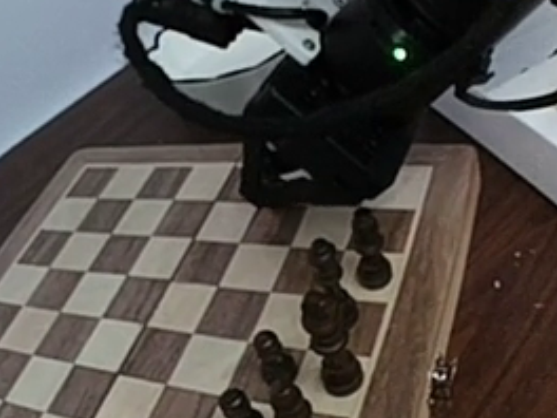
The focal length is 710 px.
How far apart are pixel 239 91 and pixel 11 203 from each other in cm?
19.9

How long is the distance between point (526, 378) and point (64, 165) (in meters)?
0.347

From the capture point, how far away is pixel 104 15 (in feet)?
2.131

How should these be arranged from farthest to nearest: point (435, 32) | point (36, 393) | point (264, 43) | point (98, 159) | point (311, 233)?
point (264, 43) > point (98, 159) > point (311, 233) > point (36, 393) > point (435, 32)

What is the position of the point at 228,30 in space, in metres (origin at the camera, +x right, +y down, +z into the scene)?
(-0.021, -0.079, 0.309)

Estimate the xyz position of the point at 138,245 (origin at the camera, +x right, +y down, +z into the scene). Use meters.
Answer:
(-0.080, 0.021, 0.402)

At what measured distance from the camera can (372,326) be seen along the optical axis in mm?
315

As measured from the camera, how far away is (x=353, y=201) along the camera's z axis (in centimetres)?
30.5

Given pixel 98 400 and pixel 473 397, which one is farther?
pixel 98 400

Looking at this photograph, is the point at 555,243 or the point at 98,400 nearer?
the point at 98,400

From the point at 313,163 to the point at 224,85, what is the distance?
20.4 cm

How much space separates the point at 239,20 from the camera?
12.06 inches

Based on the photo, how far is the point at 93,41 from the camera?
0.650 metres

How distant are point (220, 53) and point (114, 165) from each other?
0.524 feet

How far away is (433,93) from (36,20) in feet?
1.478

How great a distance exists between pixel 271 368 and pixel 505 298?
0.397 ft

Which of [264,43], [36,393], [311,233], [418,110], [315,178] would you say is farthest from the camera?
[264,43]

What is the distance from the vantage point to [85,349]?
35.2 cm

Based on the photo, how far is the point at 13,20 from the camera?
1.932 ft

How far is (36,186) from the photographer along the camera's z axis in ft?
1.751

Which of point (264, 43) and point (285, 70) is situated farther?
point (264, 43)

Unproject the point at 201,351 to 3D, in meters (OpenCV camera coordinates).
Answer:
(-0.036, 0.067, 0.330)

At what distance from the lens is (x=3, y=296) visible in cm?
40.2
